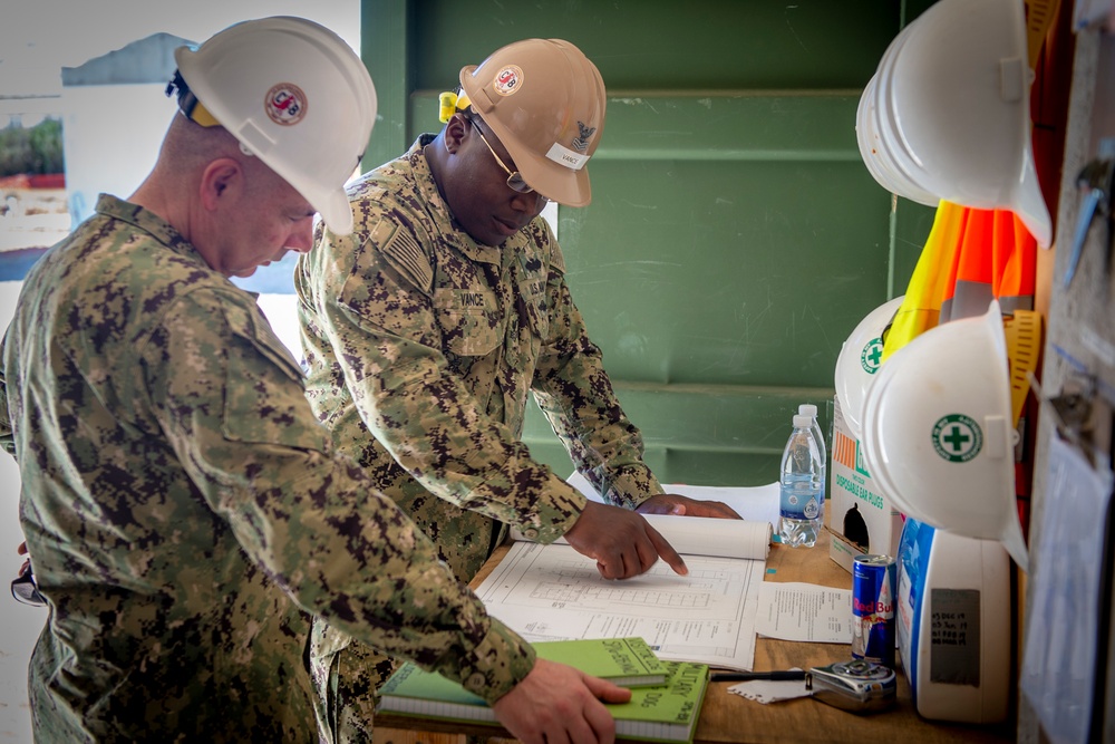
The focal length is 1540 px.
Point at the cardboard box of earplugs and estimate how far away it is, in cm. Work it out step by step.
Location: (856, 503)
Edge pixels: (834, 403), (868, 552)
Size in pixels = sqrt((868 - 834)^2 + (552 - 403)^2) = 153 px
Real size ≈ 21.3 cm
Depth = focal length * real size / size in pixels = 1540 * 21.3 / 153 = 214.4 cm
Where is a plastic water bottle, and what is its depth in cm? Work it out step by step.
Location: (801, 488)
Edge pixels: (800, 547), (803, 416)
Size in pixels = sqrt((803 - 800)^2 + (547 - 416)^2) = 131 px
Real size ≈ 19.8 cm
Depth = focal length * real size / size in pixels = 1540 * 19.8 / 131 = 232.8 cm
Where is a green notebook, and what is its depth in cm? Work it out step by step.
Location: (608, 659)
Edge pixels: (531, 644), (665, 669)
Size in pixels = sqrt((665 - 531)^2 + (669 - 644)^2) = 136 px
Real size ≈ 15.5 cm
Depth = focal length * real size / size in pixels = 1540 * 15.5 / 136 = 175.5 cm
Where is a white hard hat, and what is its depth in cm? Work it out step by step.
Location: (949, 432)
Edge pixels: (936, 327), (962, 534)
Size in pixels = sqrt((962 - 936)^2 + (534 - 327)^2) = 209 px
Real size ≈ 21.3 cm
Depth = focal length * real size / size in pixels = 1540 * 21.3 / 209 = 156.9 cm
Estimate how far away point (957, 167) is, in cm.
160.2
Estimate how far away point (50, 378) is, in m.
1.611
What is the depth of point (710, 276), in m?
2.960
